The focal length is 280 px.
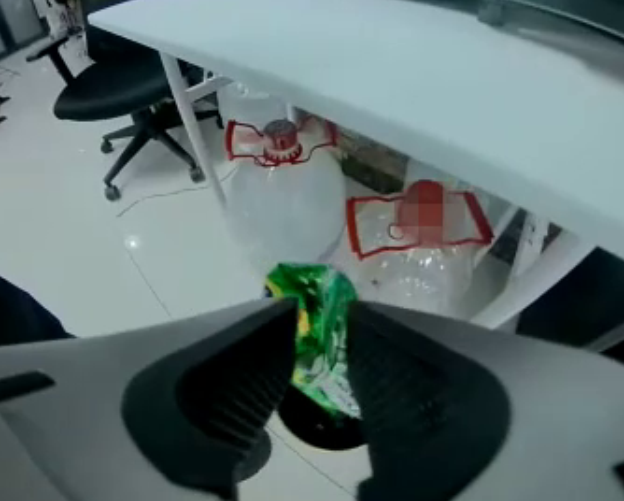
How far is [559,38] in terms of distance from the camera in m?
0.158

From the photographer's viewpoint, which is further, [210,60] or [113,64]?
[113,64]

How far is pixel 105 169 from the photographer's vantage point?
1181 millimetres

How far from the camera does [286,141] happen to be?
462mm

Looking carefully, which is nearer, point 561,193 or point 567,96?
point 561,193

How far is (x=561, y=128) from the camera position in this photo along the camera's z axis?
0.095 m

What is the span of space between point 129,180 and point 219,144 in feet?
1.453

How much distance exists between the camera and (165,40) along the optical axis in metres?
0.178

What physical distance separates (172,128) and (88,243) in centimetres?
63.4

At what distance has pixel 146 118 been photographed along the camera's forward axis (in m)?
1.029

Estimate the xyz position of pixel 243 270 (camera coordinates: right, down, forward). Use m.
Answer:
(-0.216, 0.067, 0.918)

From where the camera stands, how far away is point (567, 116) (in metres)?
0.099

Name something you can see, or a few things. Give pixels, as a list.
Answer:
- crumpled green bottle [311, 309]

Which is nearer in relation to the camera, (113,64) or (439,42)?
(439,42)

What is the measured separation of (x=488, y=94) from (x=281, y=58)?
0.394ft

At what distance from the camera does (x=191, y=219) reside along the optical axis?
1017mm

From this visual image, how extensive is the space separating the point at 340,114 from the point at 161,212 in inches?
43.33

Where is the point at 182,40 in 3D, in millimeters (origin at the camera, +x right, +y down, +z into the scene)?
(-108, -158, 170)
